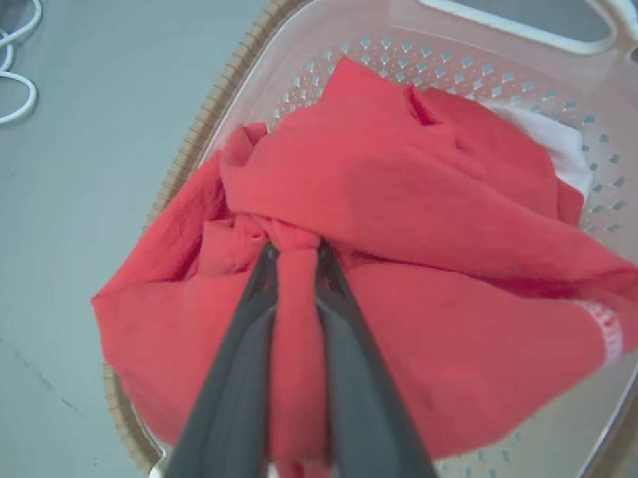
Is the distance from the camera to the surface at (148, 115) smaller than the distance from the camera to the surface at (627, 241)? Answer in JSON. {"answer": false}
need distance the surface at (381, 64) to the surface at (627, 241)
Answer in centimeters. Round it. Answer in JSON. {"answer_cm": 17}
please estimate depth for the surface at (64, 441)
Answer in centimeters. Round it. Answer in JSON. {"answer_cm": 34}
Estimate depth: the surface at (385, 48). Answer in centimeters. Round it. Answer in JSON. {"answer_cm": 20}
Which of the two, the surface at (49, 271) or the surface at (381, 64), is further from the camera? Answer in JSON. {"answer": "surface at (49, 271)"}
What is the depth value of the surface at (104, 40) in centimeters? Round it. Answer in JSON. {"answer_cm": 36}
Please give distance of the surface at (385, 48) from the surface at (49, 271). Answer in centimeters. Round it. Answer in JSON. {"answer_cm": 42}
What's the as-the-crow-flies distance from the surface at (64, 441) to the surface at (104, 40) in centimeters? Round it. Answer in JSON. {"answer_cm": 47}
